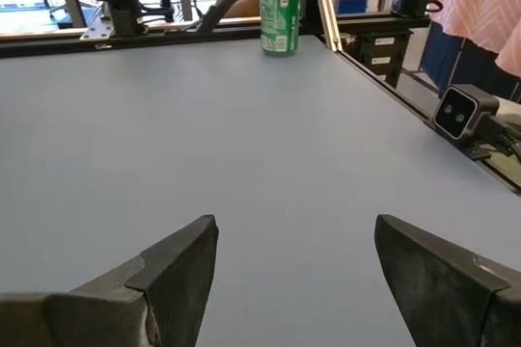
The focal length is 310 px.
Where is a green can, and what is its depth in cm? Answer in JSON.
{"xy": [281, 23], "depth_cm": 51.0}
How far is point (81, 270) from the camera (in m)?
0.210
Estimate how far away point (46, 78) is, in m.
0.482
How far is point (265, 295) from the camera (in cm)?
19.9
